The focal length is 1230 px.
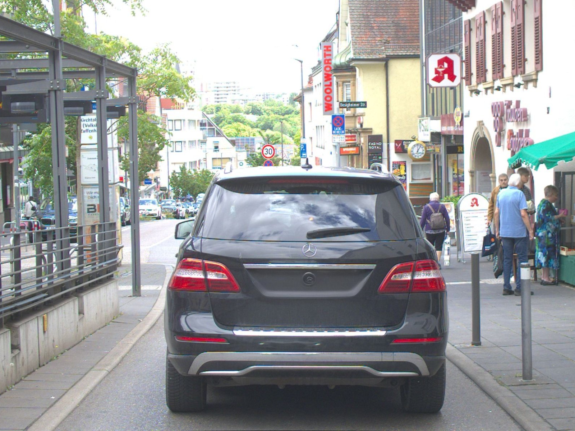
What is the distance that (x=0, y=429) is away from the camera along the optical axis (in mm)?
7941

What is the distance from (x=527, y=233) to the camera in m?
17.9

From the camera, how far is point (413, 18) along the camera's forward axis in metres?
57.0

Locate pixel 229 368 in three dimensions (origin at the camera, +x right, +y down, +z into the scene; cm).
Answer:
(-36, 94, 763)

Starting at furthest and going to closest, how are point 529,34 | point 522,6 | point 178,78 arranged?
1. point 522,6
2. point 529,34
3. point 178,78

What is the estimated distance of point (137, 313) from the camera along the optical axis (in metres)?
16.0

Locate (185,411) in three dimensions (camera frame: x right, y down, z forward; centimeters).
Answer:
(-68, 131, 827)

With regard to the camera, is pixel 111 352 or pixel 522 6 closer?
pixel 111 352

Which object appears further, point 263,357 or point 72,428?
point 72,428

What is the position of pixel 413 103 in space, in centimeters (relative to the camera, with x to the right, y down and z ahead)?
(571, -506, 5603)

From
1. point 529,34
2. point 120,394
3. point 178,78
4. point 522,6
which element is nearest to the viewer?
point 120,394

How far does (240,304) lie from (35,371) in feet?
9.65

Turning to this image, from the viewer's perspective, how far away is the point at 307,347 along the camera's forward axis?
7591 millimetres

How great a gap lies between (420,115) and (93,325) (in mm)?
44426

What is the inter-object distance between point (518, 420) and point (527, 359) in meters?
2.82

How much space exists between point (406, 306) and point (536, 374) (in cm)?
236

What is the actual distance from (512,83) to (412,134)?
104 feet

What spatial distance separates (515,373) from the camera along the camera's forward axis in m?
10.4

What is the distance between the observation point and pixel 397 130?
56.0m

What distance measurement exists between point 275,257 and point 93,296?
18.8 ft

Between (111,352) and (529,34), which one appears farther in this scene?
(529,34)

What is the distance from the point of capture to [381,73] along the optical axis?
2199 inches

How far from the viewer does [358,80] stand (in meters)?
59.3
